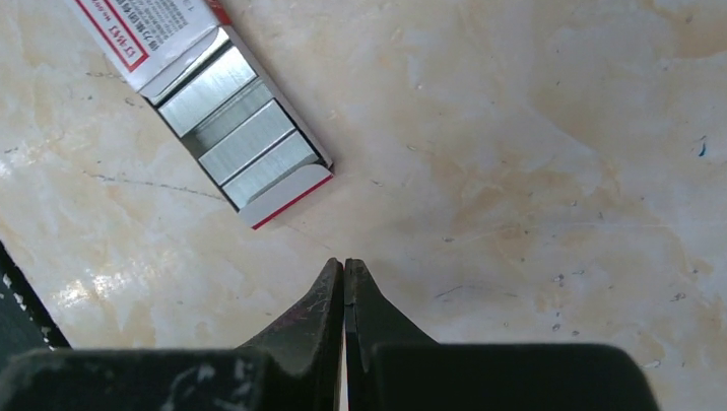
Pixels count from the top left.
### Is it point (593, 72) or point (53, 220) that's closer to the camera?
point (593, 72)

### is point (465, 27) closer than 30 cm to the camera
yes

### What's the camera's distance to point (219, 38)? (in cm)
~13.6 cm

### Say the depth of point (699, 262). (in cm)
~15.0 cm

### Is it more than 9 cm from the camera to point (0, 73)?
yes

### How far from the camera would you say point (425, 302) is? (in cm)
~17.1 cm

